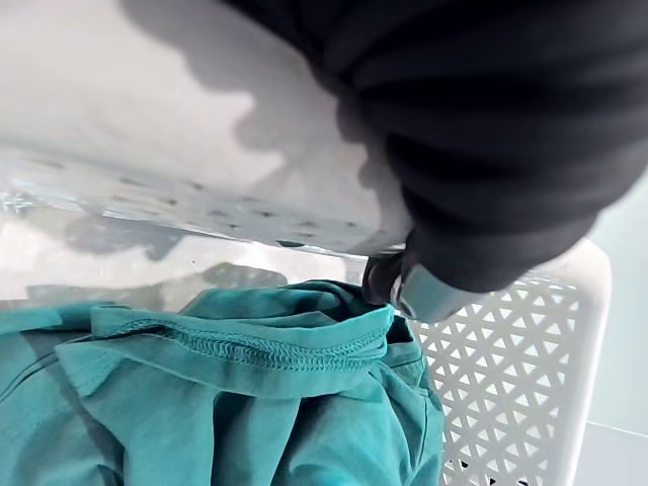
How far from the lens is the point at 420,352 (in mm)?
194

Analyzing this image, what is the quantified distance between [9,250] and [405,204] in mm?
179

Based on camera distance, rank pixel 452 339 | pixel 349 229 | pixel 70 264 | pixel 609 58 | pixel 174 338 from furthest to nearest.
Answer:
pixel 452 339 → pixel 70 264 → pixel 174 338 → pixel 349 229 → pixel 609 58

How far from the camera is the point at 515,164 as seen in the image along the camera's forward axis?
46 millimetres

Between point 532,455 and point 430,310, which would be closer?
point 430,310

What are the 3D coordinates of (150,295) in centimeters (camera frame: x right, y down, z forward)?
(-11.0, 2.5, 18.3)

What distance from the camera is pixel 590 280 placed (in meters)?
0.147

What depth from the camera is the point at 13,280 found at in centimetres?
13.9

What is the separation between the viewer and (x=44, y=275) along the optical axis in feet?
0.482

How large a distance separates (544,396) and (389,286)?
0.140 m

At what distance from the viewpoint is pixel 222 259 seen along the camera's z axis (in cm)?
20.7

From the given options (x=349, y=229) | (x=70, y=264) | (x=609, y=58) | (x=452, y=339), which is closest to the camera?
(x=609, y=58)

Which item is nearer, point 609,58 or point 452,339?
point 609,58

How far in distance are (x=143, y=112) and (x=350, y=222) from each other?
41 mm

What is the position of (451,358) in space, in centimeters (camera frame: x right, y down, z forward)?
(8.1, 7.2, 20.9)

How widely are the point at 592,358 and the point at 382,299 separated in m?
0.130

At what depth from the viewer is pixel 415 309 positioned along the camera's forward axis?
89mm

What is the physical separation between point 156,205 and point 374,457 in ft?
0.410

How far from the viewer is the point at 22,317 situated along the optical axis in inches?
4.72

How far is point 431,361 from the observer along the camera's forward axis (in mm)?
217

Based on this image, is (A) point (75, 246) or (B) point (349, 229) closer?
(B) point (349, 229)

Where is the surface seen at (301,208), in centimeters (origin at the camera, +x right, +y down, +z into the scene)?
(-0.7, -0.9, 6.2)

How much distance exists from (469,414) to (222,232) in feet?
0.636
